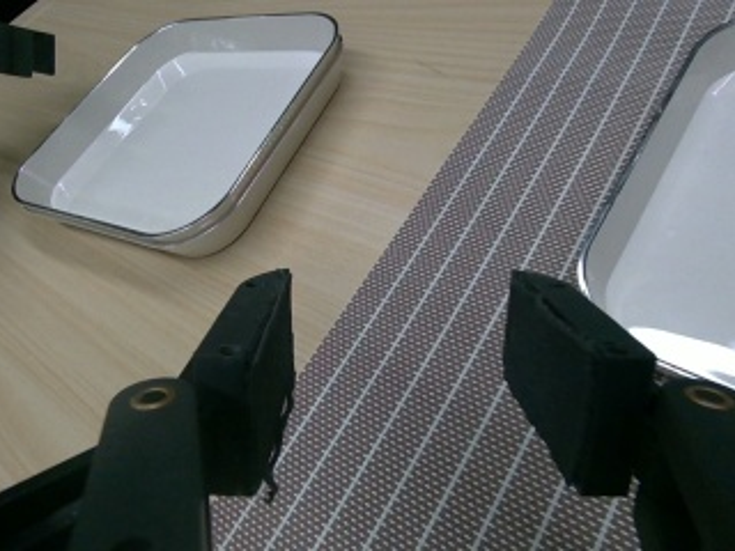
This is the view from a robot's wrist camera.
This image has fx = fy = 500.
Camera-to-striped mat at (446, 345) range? ~167 millimetres
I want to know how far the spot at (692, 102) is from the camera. ~186 millimetres
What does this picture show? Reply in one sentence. Two black gripper fingers are held above a wooden surface with a striped woven mat and two shallow white trays with dark or shiny rims.
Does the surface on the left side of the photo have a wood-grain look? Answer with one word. Yes
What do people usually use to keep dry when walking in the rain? An umbrella or a raincoat
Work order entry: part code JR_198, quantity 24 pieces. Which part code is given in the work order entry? The part code is JR_198.
